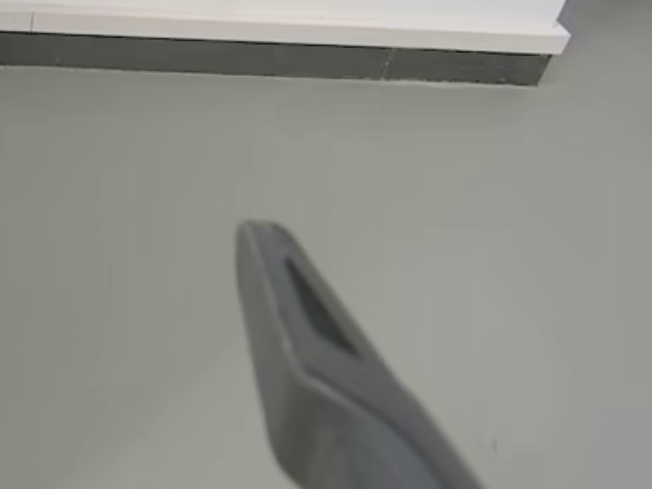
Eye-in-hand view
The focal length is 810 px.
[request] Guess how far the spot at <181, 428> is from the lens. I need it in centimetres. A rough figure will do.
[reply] Roughly 59 centimetres from the viewpoint.
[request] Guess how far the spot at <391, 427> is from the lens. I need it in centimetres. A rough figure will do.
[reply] Roughly 9 centimetres from the viewpoint.
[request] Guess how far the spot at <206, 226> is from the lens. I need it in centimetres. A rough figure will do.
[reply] Roughly 75 centimetres from the viewpoint.
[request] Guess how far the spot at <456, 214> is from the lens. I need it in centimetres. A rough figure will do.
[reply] Roughly 84 centimetres from the viewpoint.
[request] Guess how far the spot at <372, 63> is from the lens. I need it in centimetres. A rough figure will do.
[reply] Roughly 96 centimetres from the viewpoint.
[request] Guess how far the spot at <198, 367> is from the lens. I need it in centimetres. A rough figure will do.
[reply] Roughly 63 centimetres from the viewpoint.
